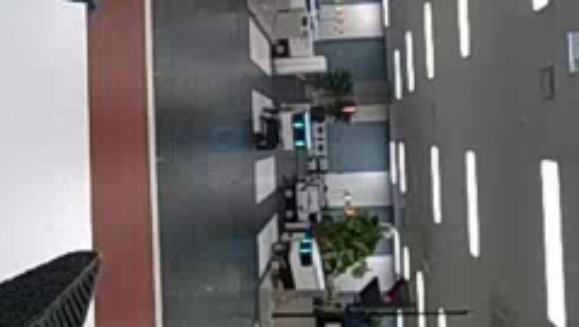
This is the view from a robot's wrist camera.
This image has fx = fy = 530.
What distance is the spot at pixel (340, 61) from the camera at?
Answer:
It's about 360.1 inches away.
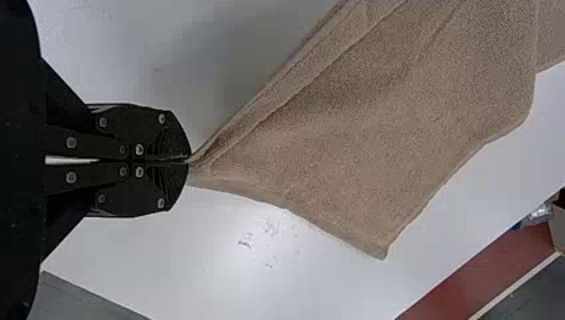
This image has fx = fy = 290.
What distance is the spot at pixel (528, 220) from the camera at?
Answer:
It's about 69.3 inches away.
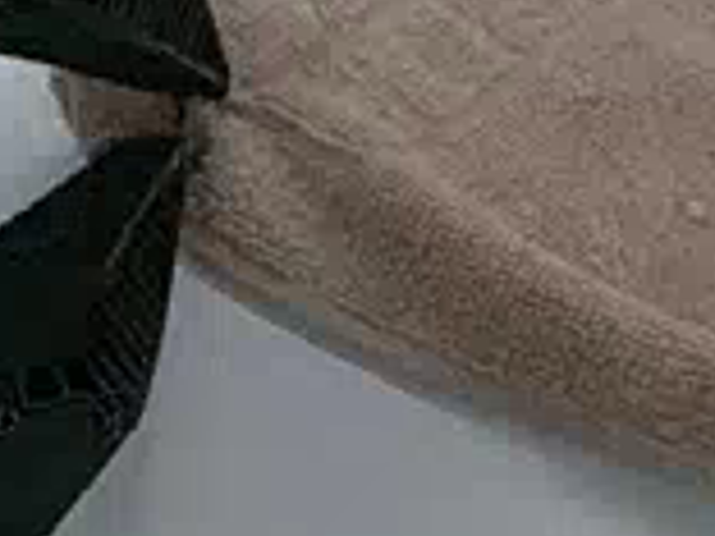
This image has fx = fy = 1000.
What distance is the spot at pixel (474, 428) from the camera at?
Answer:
It's about 9.2 inches away.
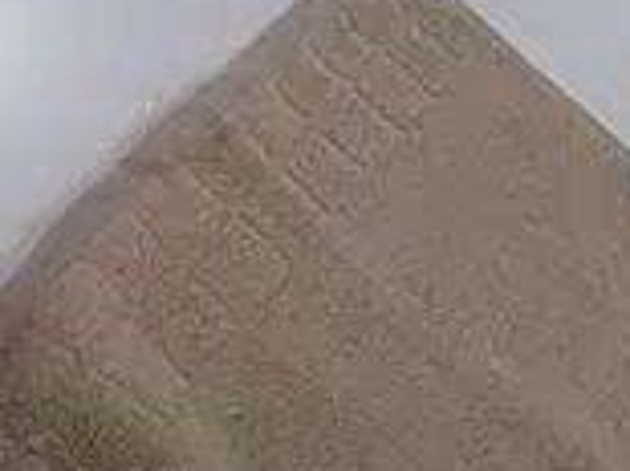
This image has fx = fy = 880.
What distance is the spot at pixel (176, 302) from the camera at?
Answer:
It's about 11.2 inches away.
